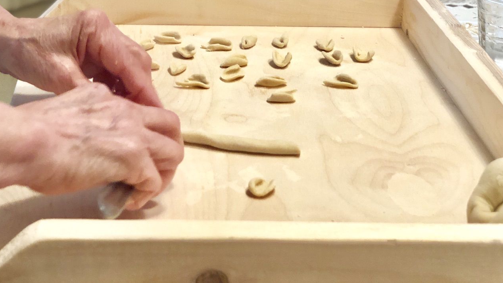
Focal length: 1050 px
Can you tell if the point at (425, 204) is closer to the camera than the point at (282, 66)? True or false?
true
Say how far the point at (425, 204) is from the rolled dough rope seen at (240, 143). No need to be exact. Spell it out.
one hundred forty-one millimetres
How far is the point at (8, 168) located from the point at (282, 66)? No need to be exact. Spell it out.
two hundred eighty-six millimetres
Relative to the camera, is the point at (8, 168) farther off than the point at (95, 49)? True or false?
false
Judge whether the rolled dough rope seen at (240, 143) lies more than 2000 millimetres away from the camera. True or false?
false
